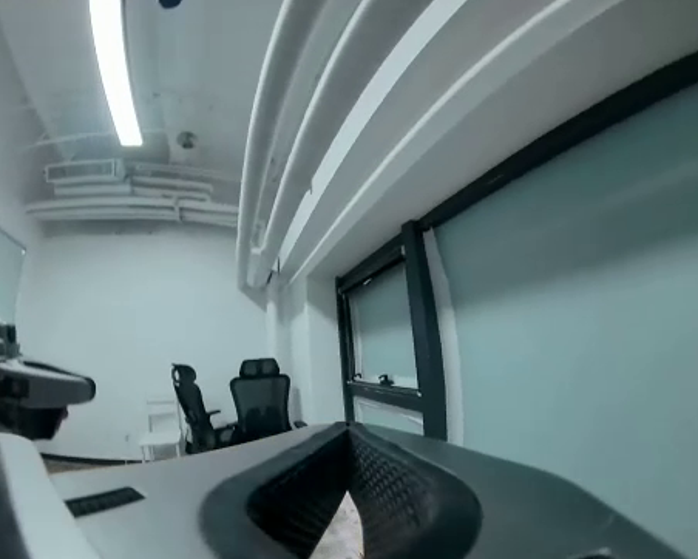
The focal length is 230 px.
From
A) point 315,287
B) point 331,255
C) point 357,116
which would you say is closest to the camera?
point 357,116

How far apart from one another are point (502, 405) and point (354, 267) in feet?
4.28

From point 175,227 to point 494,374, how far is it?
3.29 metres

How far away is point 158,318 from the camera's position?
2086 mm

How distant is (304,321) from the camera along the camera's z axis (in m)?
1.81

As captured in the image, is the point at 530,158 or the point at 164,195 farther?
the point at 164,195

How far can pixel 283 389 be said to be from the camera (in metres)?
1.88

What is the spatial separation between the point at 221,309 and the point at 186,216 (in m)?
1.10

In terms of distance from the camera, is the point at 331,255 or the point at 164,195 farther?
the point at 164,195

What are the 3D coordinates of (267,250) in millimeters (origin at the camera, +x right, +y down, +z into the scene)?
(-621, -225, 1748)

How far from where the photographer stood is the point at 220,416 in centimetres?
205.0

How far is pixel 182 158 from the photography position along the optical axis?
7.018 feet

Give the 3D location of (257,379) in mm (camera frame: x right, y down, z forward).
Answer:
(-802, 846, 1827)

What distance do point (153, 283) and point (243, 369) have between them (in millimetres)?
1498

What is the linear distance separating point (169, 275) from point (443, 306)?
2.76 metres

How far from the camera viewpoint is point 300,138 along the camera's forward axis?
88.8cm

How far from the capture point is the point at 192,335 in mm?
2204

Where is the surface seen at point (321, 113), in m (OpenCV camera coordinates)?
(-0.100, -0.605, 0.766)

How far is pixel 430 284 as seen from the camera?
1.08 metres

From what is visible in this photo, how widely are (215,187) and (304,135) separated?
7.026ft

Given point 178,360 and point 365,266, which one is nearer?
point 365,266

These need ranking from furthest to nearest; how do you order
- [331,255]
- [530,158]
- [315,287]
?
[315,287] > [331,255] > [530,158]

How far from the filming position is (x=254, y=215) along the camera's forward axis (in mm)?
1343
